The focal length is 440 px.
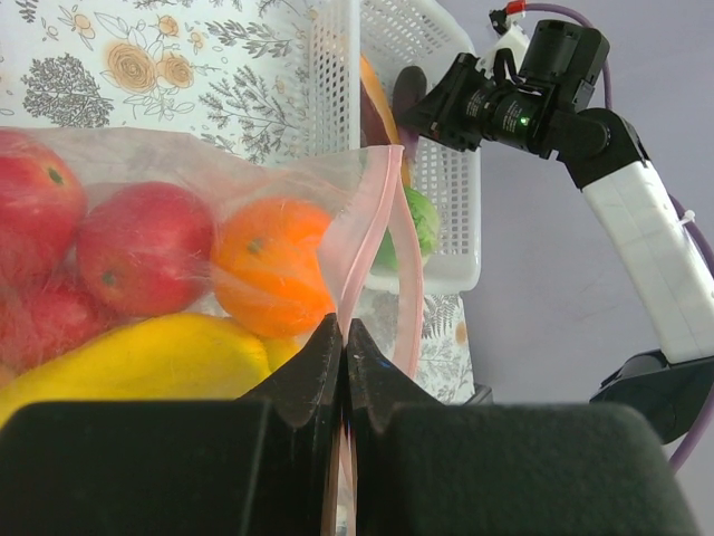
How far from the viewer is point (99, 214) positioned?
0.880 ft

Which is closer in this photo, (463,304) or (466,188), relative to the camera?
(466,188)

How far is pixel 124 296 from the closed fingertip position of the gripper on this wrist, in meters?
0.174

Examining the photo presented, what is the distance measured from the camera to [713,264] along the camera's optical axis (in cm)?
38.9

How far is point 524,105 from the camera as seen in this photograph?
43.6 cm

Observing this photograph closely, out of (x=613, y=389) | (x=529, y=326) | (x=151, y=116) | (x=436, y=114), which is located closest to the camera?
(x=151, y=116)

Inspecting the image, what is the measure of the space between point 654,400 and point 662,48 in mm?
462

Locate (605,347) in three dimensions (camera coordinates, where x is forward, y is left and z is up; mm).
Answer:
(688, -408, -120)

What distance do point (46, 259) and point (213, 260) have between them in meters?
0.094

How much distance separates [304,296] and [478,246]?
0.405m

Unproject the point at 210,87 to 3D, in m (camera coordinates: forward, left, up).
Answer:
(0.410, 0.130, 0.174)

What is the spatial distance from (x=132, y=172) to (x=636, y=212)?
430 mm

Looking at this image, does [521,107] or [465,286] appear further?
[465,286]

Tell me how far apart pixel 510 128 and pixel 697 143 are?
310 mm

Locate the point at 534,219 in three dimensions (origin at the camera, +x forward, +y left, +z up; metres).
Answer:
(0.710, -0.304, 0.086)

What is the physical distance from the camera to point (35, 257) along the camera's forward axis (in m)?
0.247

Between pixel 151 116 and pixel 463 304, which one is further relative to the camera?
pixel 463 304

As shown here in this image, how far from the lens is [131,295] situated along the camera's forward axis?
26.1 cm

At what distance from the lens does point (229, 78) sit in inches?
16.77

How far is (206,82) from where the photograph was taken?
1.337 feet

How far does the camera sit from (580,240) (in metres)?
0.674

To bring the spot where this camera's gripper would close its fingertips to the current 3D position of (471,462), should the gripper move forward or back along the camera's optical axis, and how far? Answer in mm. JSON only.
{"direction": "back", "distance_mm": 119}

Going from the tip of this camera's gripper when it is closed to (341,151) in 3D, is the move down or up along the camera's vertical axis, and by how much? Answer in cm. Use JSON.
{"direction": "up", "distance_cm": 13.2}

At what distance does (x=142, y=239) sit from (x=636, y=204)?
40.2 centimetres

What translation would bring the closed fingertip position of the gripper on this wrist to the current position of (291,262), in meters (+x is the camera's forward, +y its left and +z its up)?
(0.096, 0.030, 0.023)

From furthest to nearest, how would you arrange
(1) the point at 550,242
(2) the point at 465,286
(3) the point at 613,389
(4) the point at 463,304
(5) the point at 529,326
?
1. (4) the point at 463,304
2. (5) the point at 529,326
3. (1) the point at 550,242
4. (2) the point at 465,286
5. (3) the point at 613,389

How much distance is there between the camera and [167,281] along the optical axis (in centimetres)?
26.4
